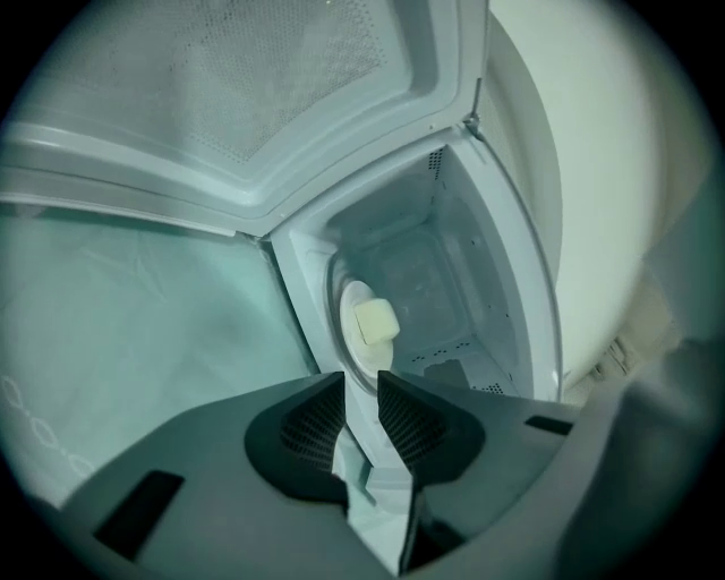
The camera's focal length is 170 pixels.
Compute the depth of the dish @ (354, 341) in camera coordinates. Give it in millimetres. 188 millimetres.
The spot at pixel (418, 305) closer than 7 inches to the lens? No.
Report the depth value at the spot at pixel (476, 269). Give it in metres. 0.244 metres.
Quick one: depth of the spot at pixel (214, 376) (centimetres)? 9.9 centimetres.
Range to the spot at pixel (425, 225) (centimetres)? 36.4 centimetres.
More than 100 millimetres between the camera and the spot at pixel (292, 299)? Yes.
